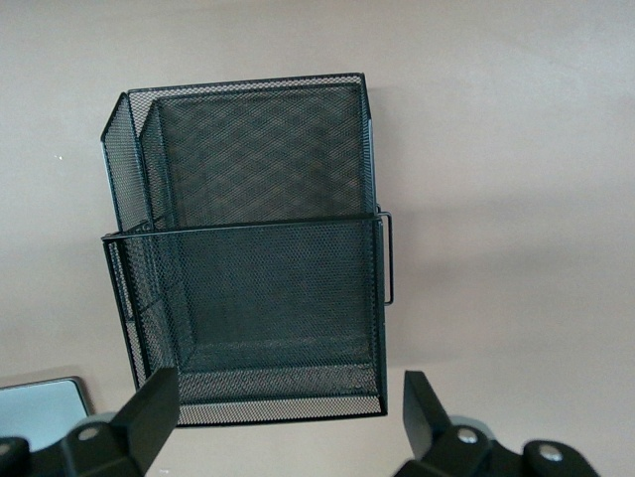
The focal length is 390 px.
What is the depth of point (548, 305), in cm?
50.9
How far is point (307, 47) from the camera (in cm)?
43.8
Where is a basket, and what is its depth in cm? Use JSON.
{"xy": [245, 250], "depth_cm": 49.3}
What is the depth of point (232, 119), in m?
0.456
